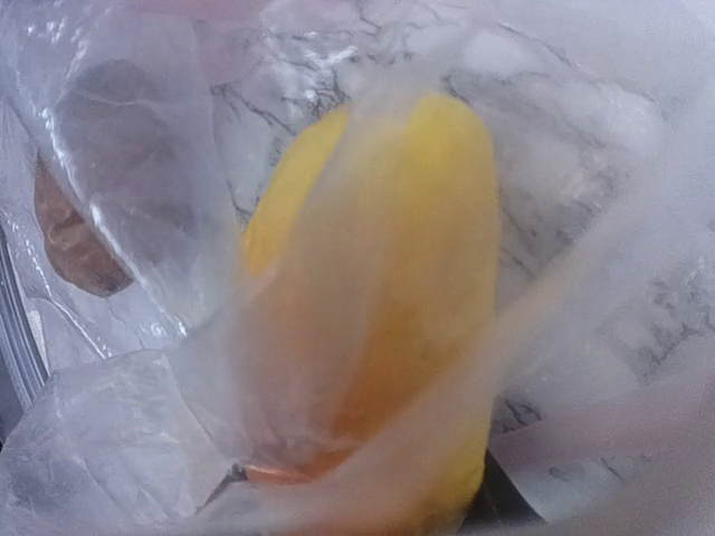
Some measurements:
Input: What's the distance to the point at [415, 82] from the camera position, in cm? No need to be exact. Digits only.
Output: 10
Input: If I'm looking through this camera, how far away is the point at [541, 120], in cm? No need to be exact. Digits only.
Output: 8
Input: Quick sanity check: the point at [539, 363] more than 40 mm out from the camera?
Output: Yep.
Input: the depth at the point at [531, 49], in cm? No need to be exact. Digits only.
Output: 8
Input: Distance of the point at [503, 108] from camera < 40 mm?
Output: Nope.
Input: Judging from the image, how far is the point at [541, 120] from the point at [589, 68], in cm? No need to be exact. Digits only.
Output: 2
